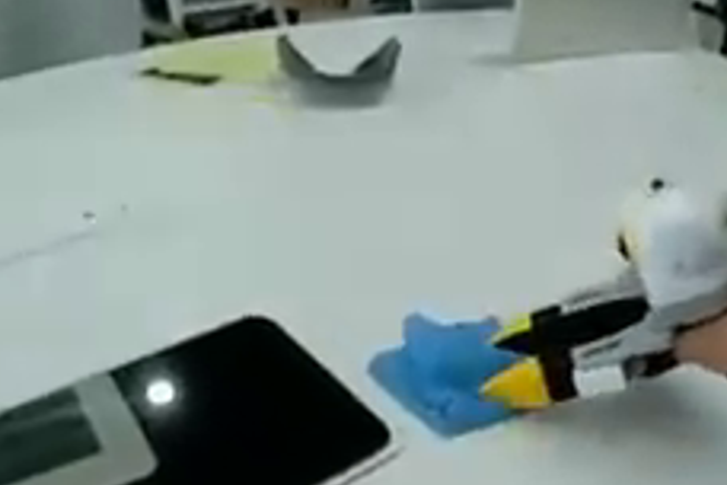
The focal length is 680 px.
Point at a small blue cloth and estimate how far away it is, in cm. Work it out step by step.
Position in the image: (435, 378)
Edge pixels: (371, 374), (495, 374)
Size in pixels = 495 − 371 = 124 px
Actual size ≈ 8.5 cm
Depth = focal length × actual size / size in pixels = 680 × 8.5 / 124 = 46.6 cm
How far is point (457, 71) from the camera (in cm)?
106.3
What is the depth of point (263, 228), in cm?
62.5
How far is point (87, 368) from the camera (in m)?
0.468
